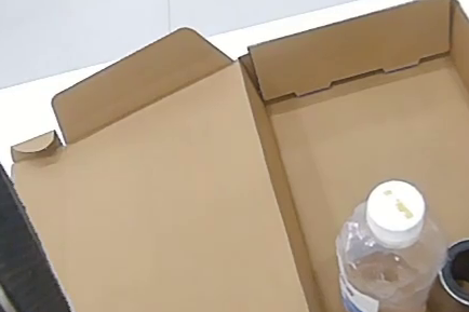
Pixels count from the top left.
How wide should I open the fingers to get around the white cap @ [397, 205]? Answer in inches. Answer: 1.2
In this picture, how far from the camera is the white cap @ [397, 205]? Answer in inches. Answer: 10.7
